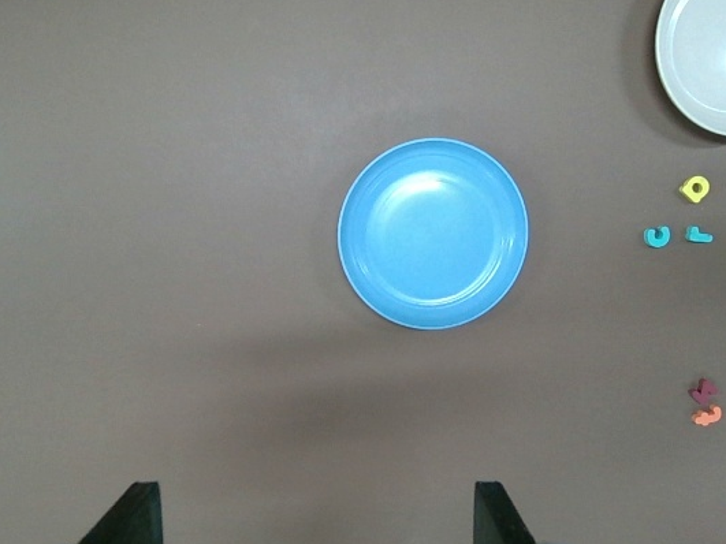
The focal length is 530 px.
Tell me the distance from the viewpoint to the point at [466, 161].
55.4 cm
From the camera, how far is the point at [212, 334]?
58.1 cm
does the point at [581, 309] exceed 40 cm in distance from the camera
yes
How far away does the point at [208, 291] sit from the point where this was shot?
57.5 cm
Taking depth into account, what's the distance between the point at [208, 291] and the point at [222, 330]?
4.5 cm
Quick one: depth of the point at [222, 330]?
58.0 cm
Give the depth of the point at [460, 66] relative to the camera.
55.6 cm
